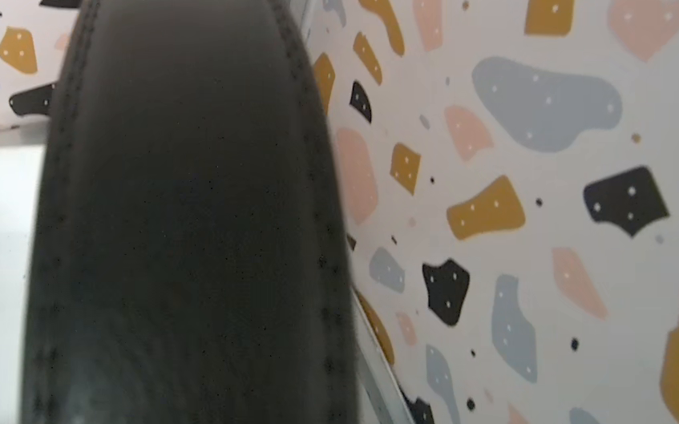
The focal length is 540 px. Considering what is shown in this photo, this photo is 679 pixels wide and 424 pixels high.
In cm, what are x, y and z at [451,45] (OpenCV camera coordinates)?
(5.1, -7.7, 27.8)

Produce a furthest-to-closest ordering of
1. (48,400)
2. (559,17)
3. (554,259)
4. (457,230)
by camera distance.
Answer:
(457,230), (554,259), (559,17), (48,400)

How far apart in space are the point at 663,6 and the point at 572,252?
0.312 ft

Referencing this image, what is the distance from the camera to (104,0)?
0.218 feet

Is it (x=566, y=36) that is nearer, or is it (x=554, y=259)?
(x=566, y=36)

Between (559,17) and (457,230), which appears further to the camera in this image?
(457,230)

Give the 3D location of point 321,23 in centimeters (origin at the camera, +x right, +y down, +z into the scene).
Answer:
(-1.3, -12.2, 37.3)

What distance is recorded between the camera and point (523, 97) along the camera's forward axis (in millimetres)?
252

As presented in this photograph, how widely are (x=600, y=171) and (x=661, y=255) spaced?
31 mm

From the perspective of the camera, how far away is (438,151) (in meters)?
0.308

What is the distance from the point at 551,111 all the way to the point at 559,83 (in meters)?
0.011

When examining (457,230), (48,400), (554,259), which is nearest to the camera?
(48,400)

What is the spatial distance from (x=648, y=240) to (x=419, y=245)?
13.1 centimetres

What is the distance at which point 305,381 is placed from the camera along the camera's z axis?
60 millimetres

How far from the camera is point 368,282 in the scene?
404 millimetres

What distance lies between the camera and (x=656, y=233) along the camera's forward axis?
0.224 meters

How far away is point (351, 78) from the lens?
1.180ft

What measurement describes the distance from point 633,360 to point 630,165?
6.9 cm

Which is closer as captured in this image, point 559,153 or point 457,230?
point 559,153

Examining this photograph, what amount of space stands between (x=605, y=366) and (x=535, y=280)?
0.122ft

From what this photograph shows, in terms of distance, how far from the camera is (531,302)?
282 millimetres

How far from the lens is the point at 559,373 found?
27.9 centimetres

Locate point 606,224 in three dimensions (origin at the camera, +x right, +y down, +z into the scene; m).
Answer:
(0.093, 0.001, 0.239)
